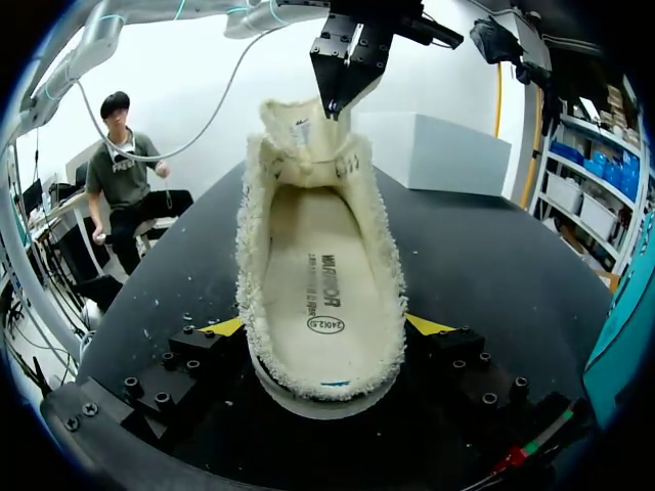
What's the camera depth reading for pixel column 415, row 216? Round it.
Answer:
27 centimetres
How far from the camera would you say pixel column 258, row 76 is? Round it.
Answer:
112 centimetres
How far is pixel column 276, row 104 away from pixel column 438, row 283? Round it.
Answer:
22 centimetres
which is deeper pixel column 179, row 124 or pixel column 438, row 283
Answer:
pixel column 179, row 124
distance camera pixel column 276, row 104
Round it.
Answer:
17 centimetres
